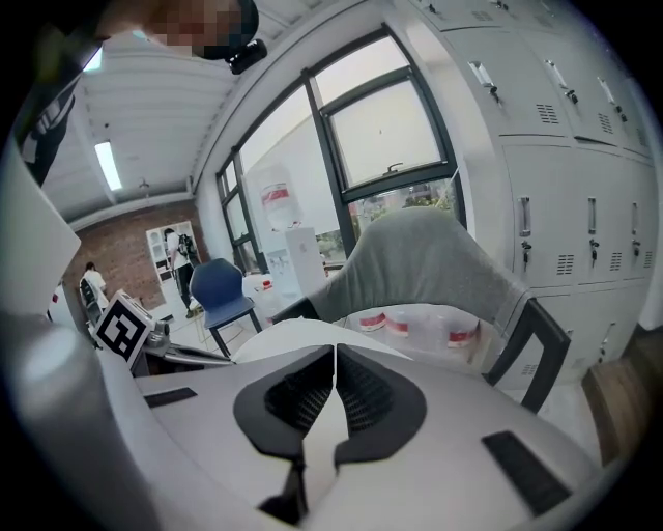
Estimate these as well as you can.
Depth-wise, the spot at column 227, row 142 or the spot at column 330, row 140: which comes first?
the spot at column 330, row 140

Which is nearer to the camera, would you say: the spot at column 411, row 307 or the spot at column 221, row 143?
the spot at column 411, row 307

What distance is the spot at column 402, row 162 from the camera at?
1.03 m

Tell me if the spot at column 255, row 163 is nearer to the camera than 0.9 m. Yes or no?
no

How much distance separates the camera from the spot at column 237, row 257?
3.05 m

